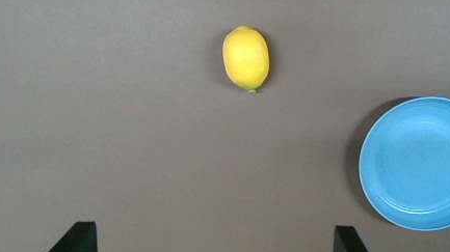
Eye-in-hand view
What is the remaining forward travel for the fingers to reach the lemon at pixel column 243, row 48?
about 0.380m
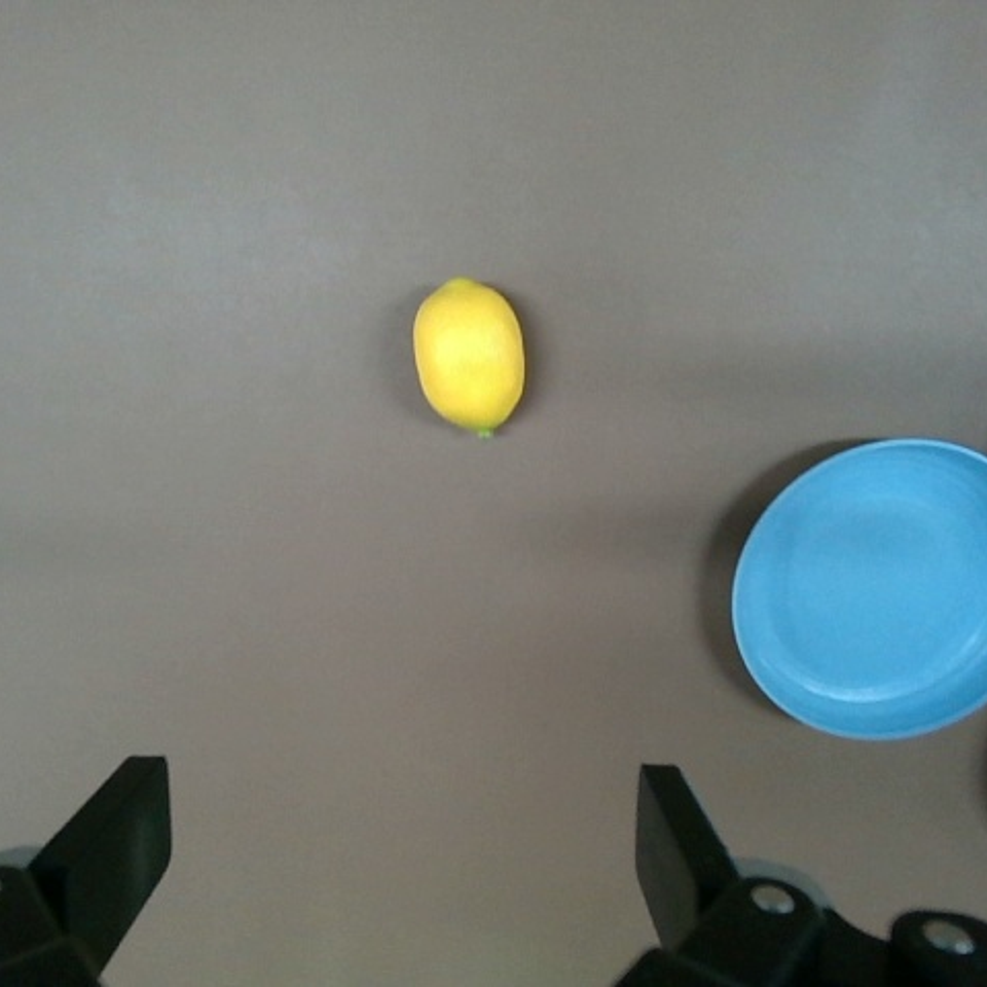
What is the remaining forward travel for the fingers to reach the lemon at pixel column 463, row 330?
about 0.289m
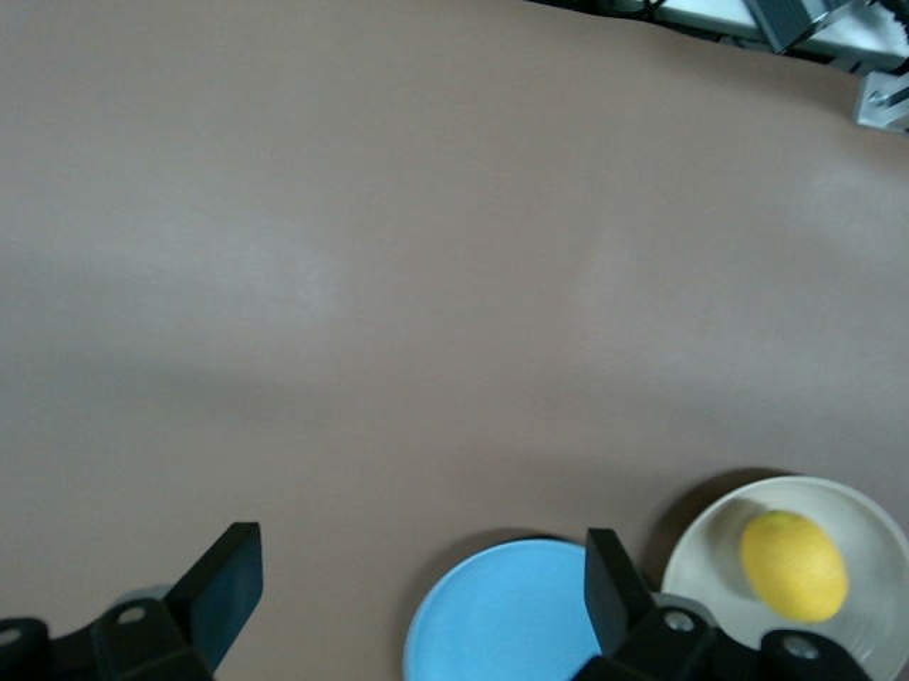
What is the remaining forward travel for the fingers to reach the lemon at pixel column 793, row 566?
about 0.203m
